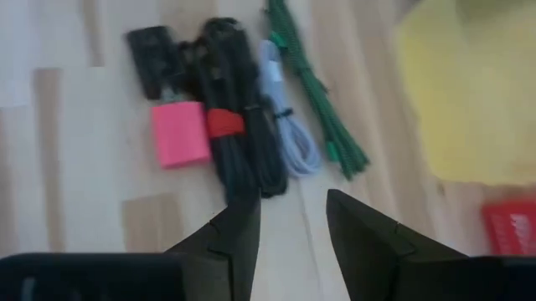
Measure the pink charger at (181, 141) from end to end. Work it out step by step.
True size ≈ 4.0 cm
Opposite edges: (176, 103), (185, 164)
Size in the image = √((185 - 176)² + (164 - 103)²) = 62 px
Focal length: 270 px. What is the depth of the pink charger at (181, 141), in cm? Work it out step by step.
Distance = focal length · true size / size in the image = 270 · 4.0 / 62 = 17.4 cm
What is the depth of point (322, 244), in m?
0.221
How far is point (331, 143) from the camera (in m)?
0.224
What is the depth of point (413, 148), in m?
0.264
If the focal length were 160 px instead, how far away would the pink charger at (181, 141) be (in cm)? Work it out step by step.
Distance = focal length · true size / size in the image = 160 · 4.0 / 62 = 10.3 cm
